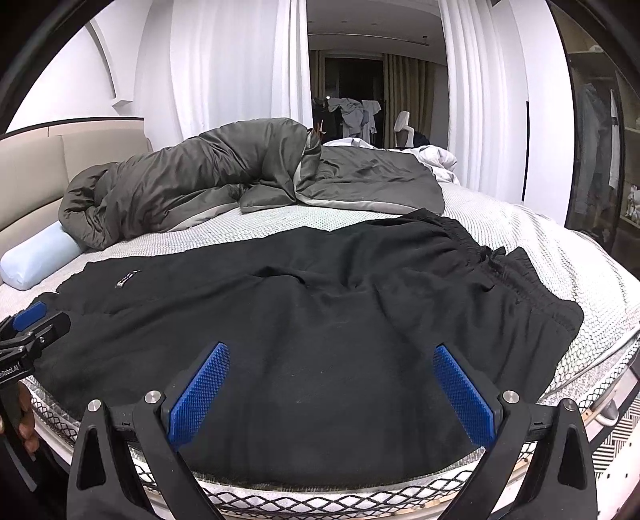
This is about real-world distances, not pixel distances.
straight-line distance the spot at 381,238 to the spot at 461,373: 34.5 cm
the spot at 306,236/the spot at 349,369 closer to camera: the spot at 349,369
the spot at 381,238 or the spot at 259,72 farther away: the spot at 259,72
the spot at 272,437 z-depth: 12.8 cm
direct distance the spot at 306,236–the spot at 272,437: 38.8 cm
